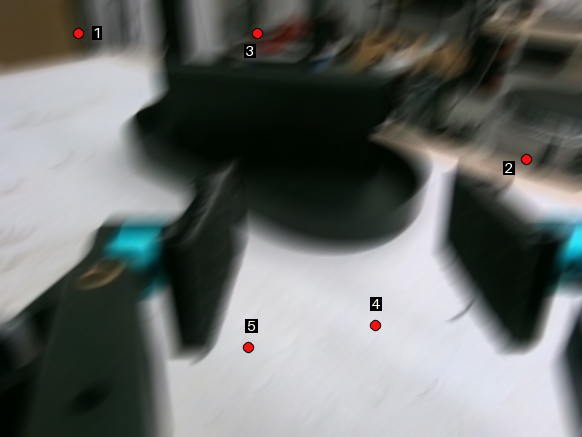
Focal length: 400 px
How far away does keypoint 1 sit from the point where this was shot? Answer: Maybe 6 ft.
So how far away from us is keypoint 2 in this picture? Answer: About 6 ft.
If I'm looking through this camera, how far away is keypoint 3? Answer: It's about 9 ft away.
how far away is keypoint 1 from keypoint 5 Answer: Approximately 7 ft.
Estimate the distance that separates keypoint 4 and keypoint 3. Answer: About 10 ft.
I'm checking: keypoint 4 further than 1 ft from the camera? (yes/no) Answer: No.
